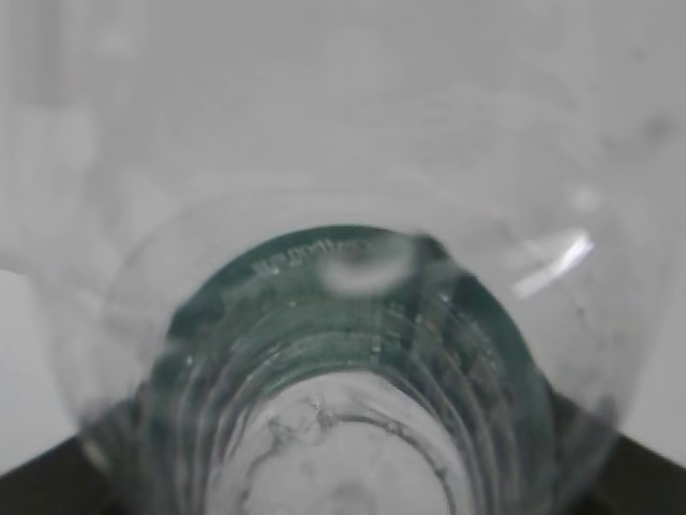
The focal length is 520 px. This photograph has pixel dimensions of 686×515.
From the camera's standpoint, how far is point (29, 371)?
347mm

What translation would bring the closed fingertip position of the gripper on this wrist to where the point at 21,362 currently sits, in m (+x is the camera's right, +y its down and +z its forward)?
(-0.214, 0.057, 0.232)

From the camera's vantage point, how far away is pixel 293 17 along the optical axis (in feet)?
1.152

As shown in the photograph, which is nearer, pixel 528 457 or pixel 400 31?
pixel 528 457

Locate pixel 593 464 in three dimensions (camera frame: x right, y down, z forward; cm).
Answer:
(3.3, 3.0, 7.0)

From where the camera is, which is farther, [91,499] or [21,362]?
[21,362]

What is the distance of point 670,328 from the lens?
382mm

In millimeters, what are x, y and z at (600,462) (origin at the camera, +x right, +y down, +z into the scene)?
(34, 30, 71)

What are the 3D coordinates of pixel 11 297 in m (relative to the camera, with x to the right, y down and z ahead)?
(-0.259, 0.046, 0.410)

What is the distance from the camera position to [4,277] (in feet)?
1.413

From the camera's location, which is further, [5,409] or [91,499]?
[5,409]

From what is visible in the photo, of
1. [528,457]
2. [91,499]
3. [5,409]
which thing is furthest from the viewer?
[5,409]

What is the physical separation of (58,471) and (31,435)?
28.7 centimetres

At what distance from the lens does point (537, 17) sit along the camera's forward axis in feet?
1.184

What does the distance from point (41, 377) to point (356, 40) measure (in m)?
0.303

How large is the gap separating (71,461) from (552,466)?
0.217 feet

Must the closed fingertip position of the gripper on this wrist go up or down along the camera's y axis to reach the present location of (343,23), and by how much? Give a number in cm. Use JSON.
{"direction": "up", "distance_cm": 16.9}

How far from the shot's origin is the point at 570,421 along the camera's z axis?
0.085 metres

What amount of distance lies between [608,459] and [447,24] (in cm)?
33.6

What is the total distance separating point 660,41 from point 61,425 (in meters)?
0.461

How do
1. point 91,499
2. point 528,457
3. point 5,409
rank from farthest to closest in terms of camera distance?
point 5,409 > point 528,457 > point 91,499

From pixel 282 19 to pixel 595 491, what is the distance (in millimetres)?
344

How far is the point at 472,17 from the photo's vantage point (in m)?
0.358

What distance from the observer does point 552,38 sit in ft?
1.190

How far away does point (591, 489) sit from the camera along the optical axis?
0.212ft

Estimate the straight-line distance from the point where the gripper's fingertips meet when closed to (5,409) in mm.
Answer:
290

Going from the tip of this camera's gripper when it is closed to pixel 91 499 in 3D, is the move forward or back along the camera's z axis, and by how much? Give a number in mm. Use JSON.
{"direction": "back", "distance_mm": 59}
